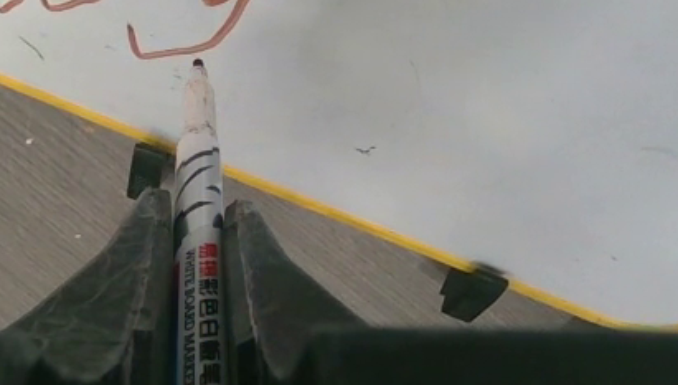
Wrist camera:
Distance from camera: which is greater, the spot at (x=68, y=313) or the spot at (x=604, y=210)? The spot at (x=604, y=210)
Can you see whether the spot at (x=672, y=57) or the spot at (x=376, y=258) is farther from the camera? The spot at (x=376, y=258)
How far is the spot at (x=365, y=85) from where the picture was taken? Around 0.239 m
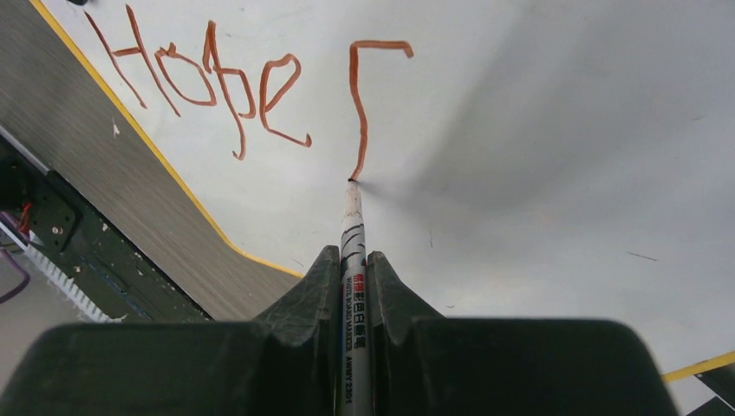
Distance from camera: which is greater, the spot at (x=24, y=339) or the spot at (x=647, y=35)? The spot at (x=24, y=339)
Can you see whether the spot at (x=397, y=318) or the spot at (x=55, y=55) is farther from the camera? The spot at (x=55, y=55)
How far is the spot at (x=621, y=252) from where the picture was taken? Around 0.161 m
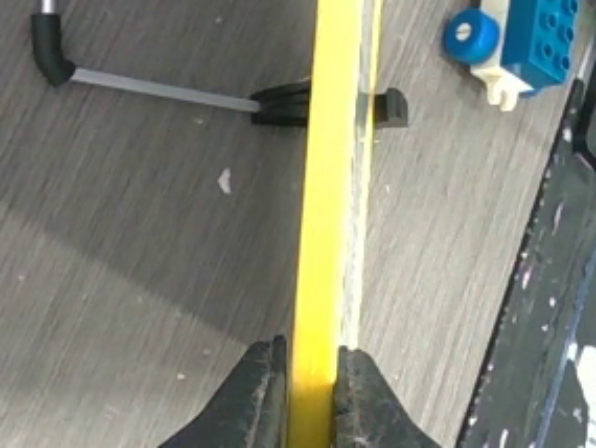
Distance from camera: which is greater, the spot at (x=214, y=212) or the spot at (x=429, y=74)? The spot at (x=429, y=74)
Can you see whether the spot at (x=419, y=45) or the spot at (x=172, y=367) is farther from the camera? The spot at (x=419, y=45)
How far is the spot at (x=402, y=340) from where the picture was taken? Around 0.449 m
